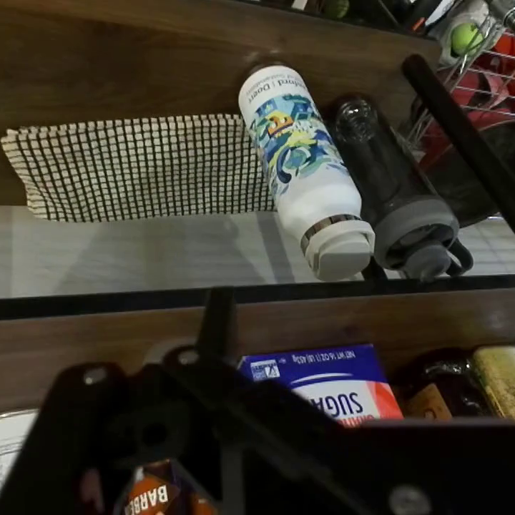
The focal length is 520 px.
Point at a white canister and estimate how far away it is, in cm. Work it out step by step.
Location: (312, 188)
Edges: (270, 189), (339, 155)
Apparent size = √((339 − 270)² + (189 − 155)²) = 77 px
Real size ≈ 7.0 cm
Depth = focal length × real size ÷ apparent size = 520 × 7.0 ÷ 77 = 47.3 cm
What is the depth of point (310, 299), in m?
0.293
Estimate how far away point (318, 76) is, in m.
0.585
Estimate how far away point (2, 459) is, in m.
0.286
